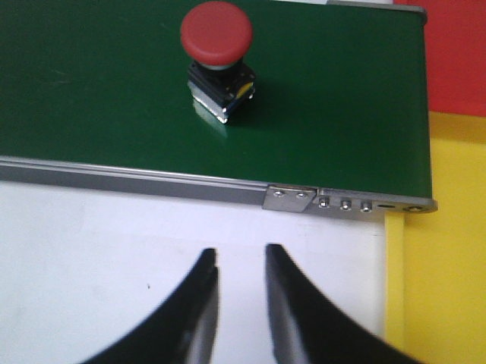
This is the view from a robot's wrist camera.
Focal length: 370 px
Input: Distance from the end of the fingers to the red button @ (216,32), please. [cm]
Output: around 12.8 centimetres
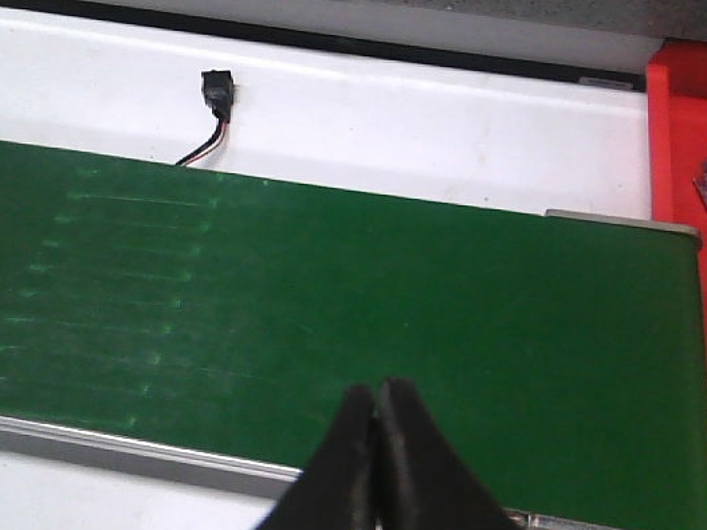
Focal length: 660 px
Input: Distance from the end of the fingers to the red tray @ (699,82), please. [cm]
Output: around 43.3 centimetres
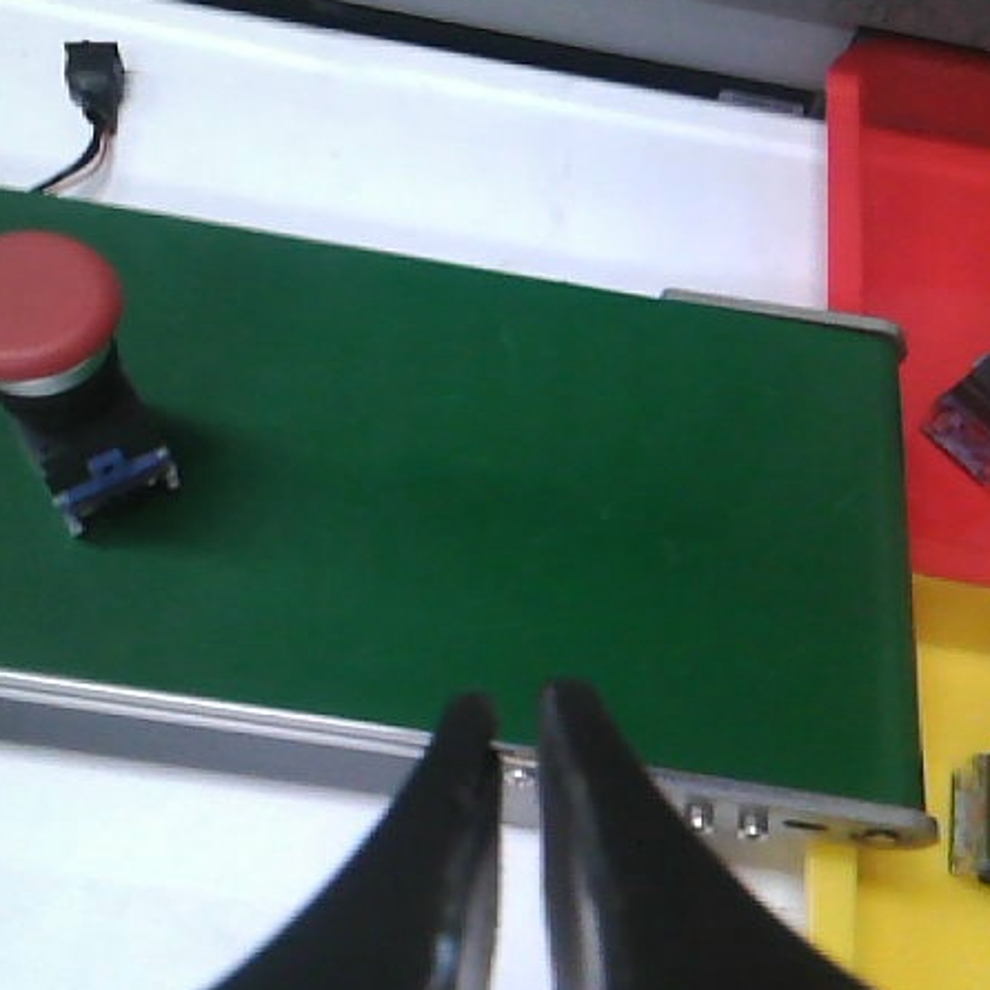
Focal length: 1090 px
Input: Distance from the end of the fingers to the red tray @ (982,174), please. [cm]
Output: around 44.8 centimetres
